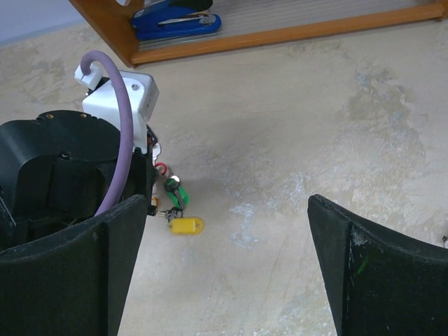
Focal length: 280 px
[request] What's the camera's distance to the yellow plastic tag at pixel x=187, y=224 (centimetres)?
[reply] 38
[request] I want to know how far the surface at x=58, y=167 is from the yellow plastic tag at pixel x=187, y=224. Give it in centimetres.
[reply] 23
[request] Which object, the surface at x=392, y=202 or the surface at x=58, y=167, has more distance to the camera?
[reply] surface at x=392, y=202
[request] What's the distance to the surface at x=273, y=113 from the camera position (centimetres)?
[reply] 40
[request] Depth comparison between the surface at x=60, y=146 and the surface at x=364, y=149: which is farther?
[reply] surface at x=364, y=149
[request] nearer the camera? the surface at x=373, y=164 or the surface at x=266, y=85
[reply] surface at x=373, y=164
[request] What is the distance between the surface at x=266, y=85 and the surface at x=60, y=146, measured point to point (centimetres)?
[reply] 32
